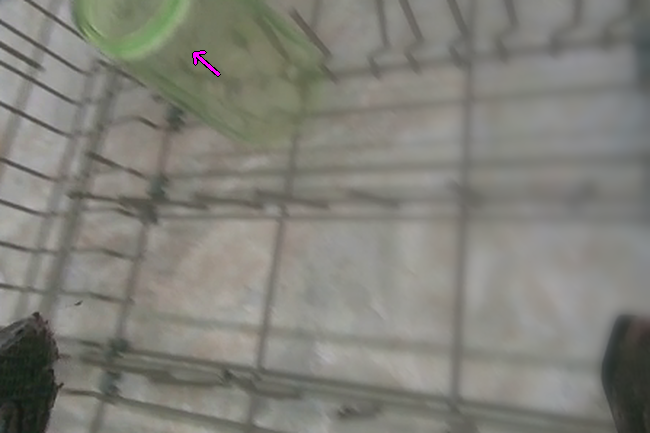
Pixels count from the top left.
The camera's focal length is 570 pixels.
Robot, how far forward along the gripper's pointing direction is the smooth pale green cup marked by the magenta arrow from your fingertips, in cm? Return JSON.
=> {"result_cm": 18.0}
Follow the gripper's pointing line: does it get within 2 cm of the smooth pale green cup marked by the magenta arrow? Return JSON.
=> {"result": false}
